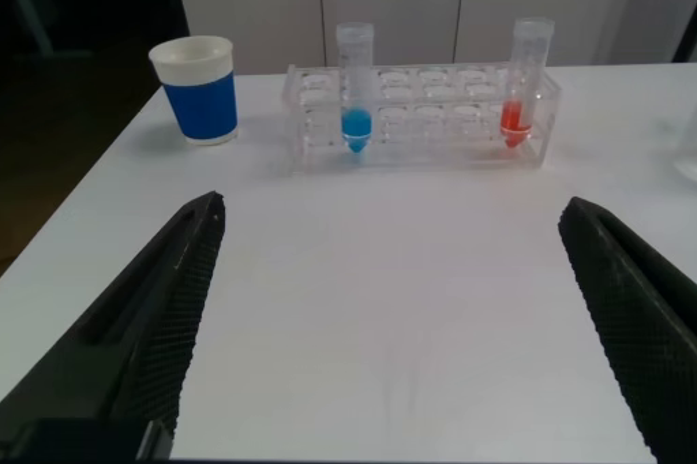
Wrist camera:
Before I do anything, I need to know how wide the blue-sleeved paper cup at 193,64 is. Tell me briefly. Close to 6.4 centimeters.
The blue-sleeved paper cup at 193,64 is how far from the camera? Tell me briefly. It's 39.8 centimeters away.
Determine the length of the blue-sleeved paper cup at 193,64. Tell me briefly. around 10.7 centimeters
